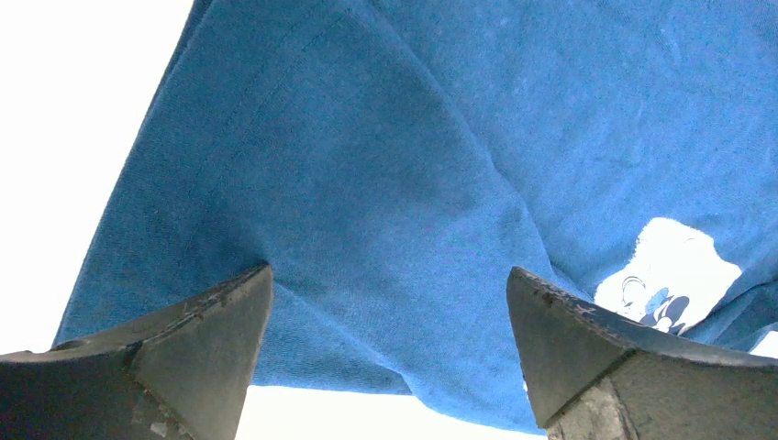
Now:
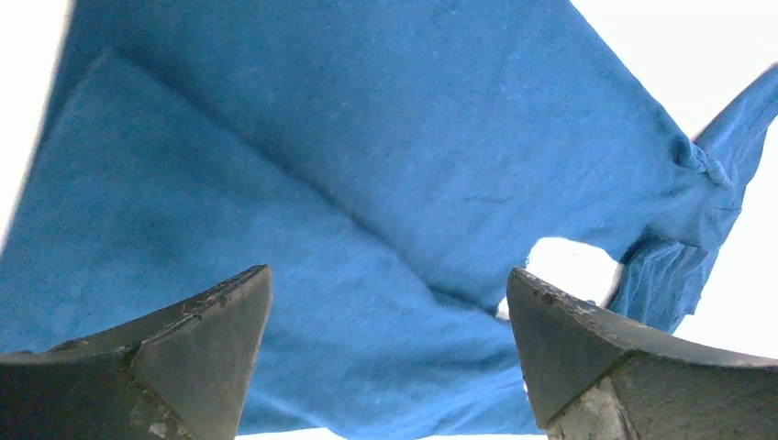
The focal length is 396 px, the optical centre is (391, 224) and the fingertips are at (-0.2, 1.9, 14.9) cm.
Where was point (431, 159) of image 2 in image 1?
[574, 103]
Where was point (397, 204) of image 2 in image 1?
[531, 151]
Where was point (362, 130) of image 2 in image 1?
[517, 56]
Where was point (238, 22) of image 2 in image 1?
out of view
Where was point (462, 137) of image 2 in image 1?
[609, 83]
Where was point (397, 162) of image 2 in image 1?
[540, 101]
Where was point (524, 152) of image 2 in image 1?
[664, 112]
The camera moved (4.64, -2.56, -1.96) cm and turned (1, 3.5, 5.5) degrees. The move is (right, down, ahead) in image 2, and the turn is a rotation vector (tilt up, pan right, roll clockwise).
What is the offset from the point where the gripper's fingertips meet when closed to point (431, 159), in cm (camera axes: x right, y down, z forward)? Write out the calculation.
Match in image 1: (574, 103)
Lens distortion: small
Corrected for the turn = (574, 103) rotated by (-1, -3.5, -5.5) degrees = (533, 98)
Disparity in x = 533 − 431 = 102 px
Pixels from centre = 533 − 391 = 142 px
Depth = (focal length × move right − pixels from centre × move ahead) / disparity = (396 × 4.64 − 142 × (-1.96)) / 102 = (1837.44 − (-278.32)) / 102 = 2115.76 / 102 = 20.7 cm
Right of the camera = (x − centre x) × depth / focal length = (431 − 391) × 20.7 / 396 = 2.1 cm
Down from the camera = (y − centre y) × depth / focal length = (159 − 224) × 20.7 / 396 = -3.4 cm
From the fingertips = (right, down, depth) − fingertips = (2.1, -3.4, 20.7) − (-0.2, 1.9, 14.9) = (2.3, -5.3, 5.8) cm
Would the fingertips close on that exact spot? no
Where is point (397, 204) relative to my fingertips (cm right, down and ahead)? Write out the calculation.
Match in image 1: (531, 151)
Lens distortion: small
Corrected for the turn = (531, 151) rotated by (-1, -3.5, -5.5) degrees = (497, 148)
Disparity in x = 497 − 397 = 100 px
Pixels from centre = 497 − 391 = 106 px
Depth = (focal length × move right − pixels from centre × move ahead) / disparity = (396 × 4.64 − 106 × (-1.96)) / 100 = (1837.44 − (-207.76)) / 100 = 2045.2 / 100 = 20.5 cm
Right of the camera = (x − centre x) × depth / focal length = (397 − 391) × 20.5 / 396 = 0.3 cm
Down from the camera = (y − centre y) × depth / focal length = (204 − 224) × 20.5 / 396 = -1.0 cm
From the fingertips = (right, down, depth) − fingertips = (0.3, -1.0, 20.5) − (-0.2, 1.9, 14.9) = (0.5, -2.9, 5.6) cm
Would the fingertips close on that exact spot? no
